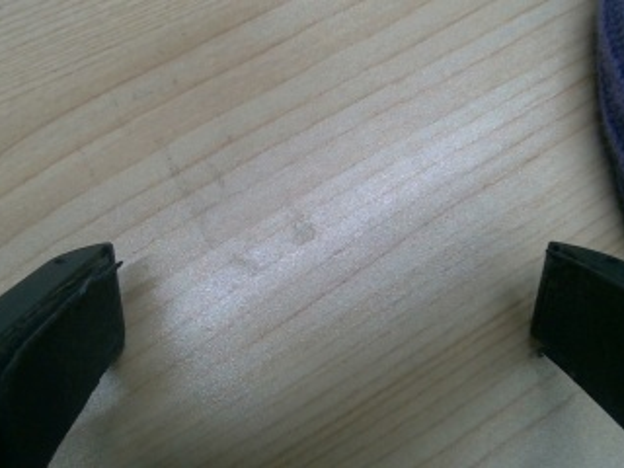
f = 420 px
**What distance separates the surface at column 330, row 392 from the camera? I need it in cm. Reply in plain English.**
The camera sees the surface at column 330, row 392 at a depth of 9.2 cm.

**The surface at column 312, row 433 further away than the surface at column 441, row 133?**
No.

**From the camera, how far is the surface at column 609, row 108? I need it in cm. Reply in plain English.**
The camera sees the surface at column 609, row 108 at a depth of 11.5 cm.

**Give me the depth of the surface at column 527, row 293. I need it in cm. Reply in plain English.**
In camera coordinates, the surface at column 527, row 293 has a depth of 10.1 cm.

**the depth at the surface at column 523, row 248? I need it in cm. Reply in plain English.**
The distance from the camera to the surface at column 523, row 248 is 10.4 cm.

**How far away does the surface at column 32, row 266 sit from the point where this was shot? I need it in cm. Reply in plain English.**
The photo places the surface at column 32, row 266 at a depth of 9.6 cm.

